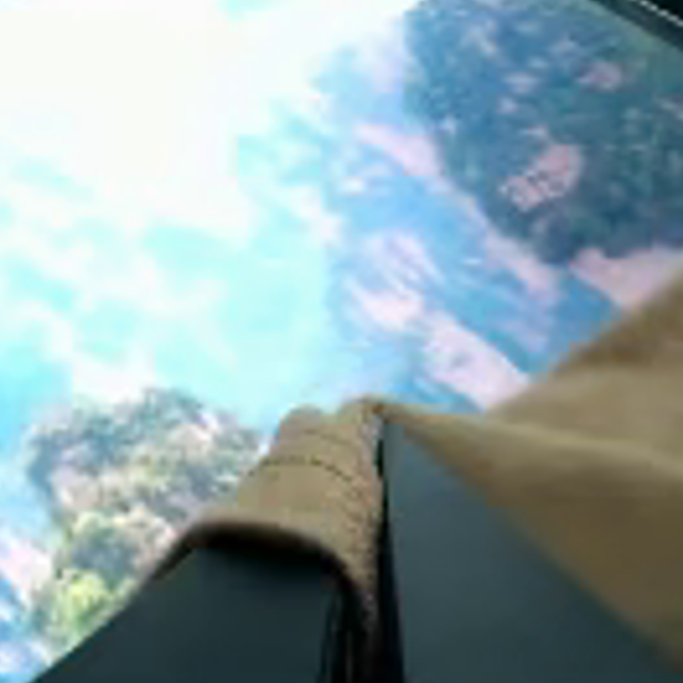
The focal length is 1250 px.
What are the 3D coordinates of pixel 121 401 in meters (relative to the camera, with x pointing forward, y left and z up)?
(0.848, 0.149, -0.040)

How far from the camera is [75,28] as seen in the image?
1120 millimetres

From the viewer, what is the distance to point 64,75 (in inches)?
42.24

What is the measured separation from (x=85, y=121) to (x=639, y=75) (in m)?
0.537

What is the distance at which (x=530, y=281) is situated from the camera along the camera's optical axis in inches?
38.57

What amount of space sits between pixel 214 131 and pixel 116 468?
0.356 m

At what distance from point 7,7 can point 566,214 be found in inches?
21.26

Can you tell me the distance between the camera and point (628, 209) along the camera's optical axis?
3.473ft

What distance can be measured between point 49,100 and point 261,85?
7.32 inches

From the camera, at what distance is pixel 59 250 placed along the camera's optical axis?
0.932 m

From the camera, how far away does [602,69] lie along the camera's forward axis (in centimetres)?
120.0

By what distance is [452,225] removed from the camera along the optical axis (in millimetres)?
1013

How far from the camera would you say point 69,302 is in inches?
35.46

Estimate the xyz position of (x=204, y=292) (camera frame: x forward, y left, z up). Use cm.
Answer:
(92.4, 10.2, 3.7)

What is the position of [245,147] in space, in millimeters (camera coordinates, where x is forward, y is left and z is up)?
(1043, 81, 164)

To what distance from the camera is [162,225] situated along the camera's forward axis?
967 millimetres

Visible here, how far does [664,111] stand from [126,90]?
19.81 inches

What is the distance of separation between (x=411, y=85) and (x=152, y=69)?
23.5cm
